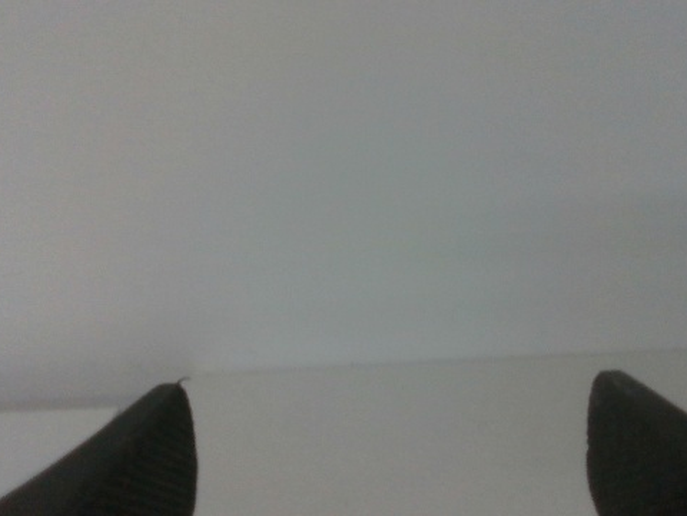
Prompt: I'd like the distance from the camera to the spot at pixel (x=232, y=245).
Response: roughly 0.649 m

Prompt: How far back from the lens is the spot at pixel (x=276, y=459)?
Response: roughly 0.546 m

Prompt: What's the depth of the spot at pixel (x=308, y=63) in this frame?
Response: roughly 0.585 m

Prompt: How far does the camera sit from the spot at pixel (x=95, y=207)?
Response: roughly 0.642 m

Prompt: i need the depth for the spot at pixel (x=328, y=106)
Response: roughly 0.597 m

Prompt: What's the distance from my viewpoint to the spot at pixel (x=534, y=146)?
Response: roughly 0.601 m

